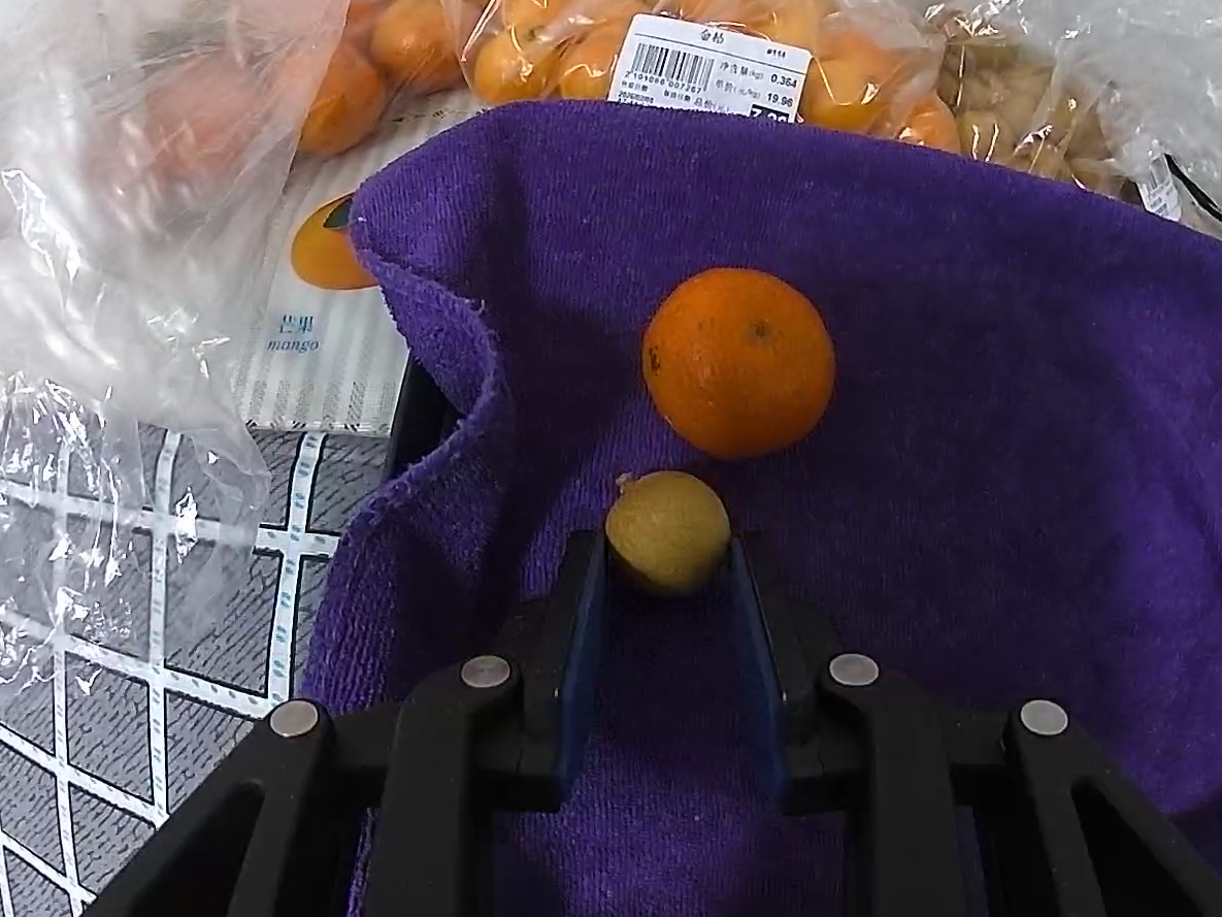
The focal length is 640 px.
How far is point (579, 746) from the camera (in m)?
0.076
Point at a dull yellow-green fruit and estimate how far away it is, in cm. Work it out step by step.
Position in the image: (666, 522)
Endpoints: (641, 585), (695, 478)
Span in pixels = √((695 - 641)² + (585 - 478)²) = 120 px
Physical span ≈ 2.2 cm
Depth = focal length × physical span / span in pixels = 640 × 2.2 / 120 = 11.7 cm
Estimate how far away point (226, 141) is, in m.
0.130
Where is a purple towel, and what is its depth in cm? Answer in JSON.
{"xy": [1022, 499], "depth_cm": 14.5}
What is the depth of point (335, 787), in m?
0.060
